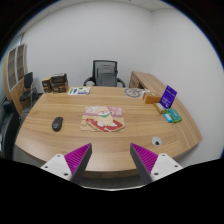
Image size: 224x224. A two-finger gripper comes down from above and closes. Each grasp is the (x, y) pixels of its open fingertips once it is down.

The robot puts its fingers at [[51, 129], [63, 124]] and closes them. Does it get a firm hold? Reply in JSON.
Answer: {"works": true}

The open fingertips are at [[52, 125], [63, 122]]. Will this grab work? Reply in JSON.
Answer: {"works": true}

